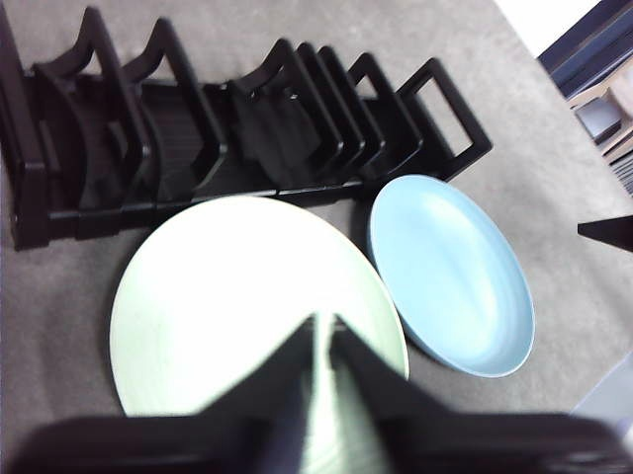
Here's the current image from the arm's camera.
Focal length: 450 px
the rack at (113, 150) relative to gripper	Left 13.7 cm / up 2.2 cm / forward 17.9 cm.
TCP lateral offset to the light blue plate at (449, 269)	Right 12.4 cm.
gripper advance needed to reach the light blue plate	29.0 cm.
